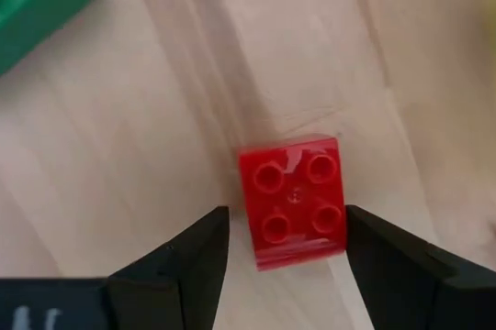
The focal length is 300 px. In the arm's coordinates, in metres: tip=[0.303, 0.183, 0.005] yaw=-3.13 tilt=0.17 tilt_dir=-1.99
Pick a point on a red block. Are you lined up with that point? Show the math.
Red block: at (294, 202)
Where the gripper would land: (284, 217)
Error right in the image ≈ 0.000 m
Error up in the image ≈ 0.009 m
Image right, in the arm's axes = (cos(yaw), sin(yaw)) = (cos(-3.13), sin(-3.13)) = (-1.000, -0.012)
Image up, in the arm's axes = (-sin(yaw), cos(yaw)) = (0.012, -1.000)
Move = error right × image right + error up × image up = 0.000 × (-1.000, -0.012) + 0.009 × (0.012, -1.000) = (0.000, -0.009) m
Target = tip + move = (0.303, 0.183) + (0.000, -0.009) = (0.303, 0.174) m
Length of the move = √(0.000² + (-0.009)²) = 0.009 m
Lined up (within 0.02 m)? 0.009 < 0.02, so yes
